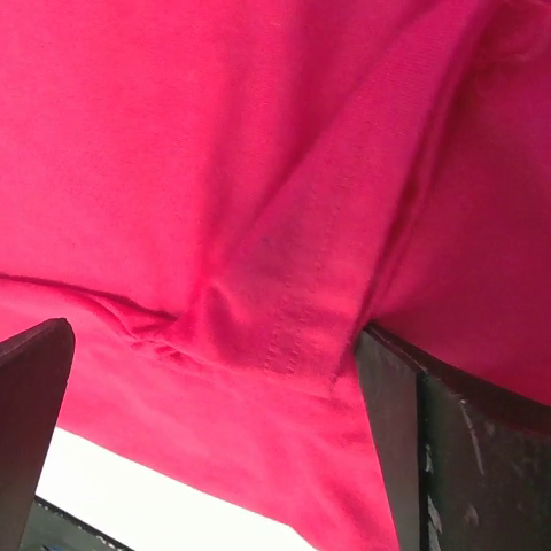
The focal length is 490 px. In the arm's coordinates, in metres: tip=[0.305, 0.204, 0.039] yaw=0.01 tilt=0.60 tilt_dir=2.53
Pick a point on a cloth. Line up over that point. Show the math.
Cloth: pixel (219, 177)
Going straight down, the gripper lands at: (239, 305)
Offset right in the picture ~ -0.009 m
Offset up in the picture ~ 0.041 m
Picture right, in the arm's axes = (cos(yaw), sin(yaw)) = (cos(0.01), sin(0.01)) = (1.000, 0.010)
Picture up, in the arm's axes = (-sin(yaw), cos(yaw)) = (-0.010, 1.000)
Move = offset right * picture right + offset up * picture up = -0.009 * (1.000, 0.010) + 0.041 * (-0.010, 1.000) = (-0.009, 0.041) m
Target = tip + move = (0.305, 0.204) + (-0.009, 0.041) = (0.296, 0.245) m
Distance to move = sqrt((-0.009)**2 + 0.041**2) = 0.042 m
Lined up before the move (within 0.02 m)? 0.042 >= 0.02, so no
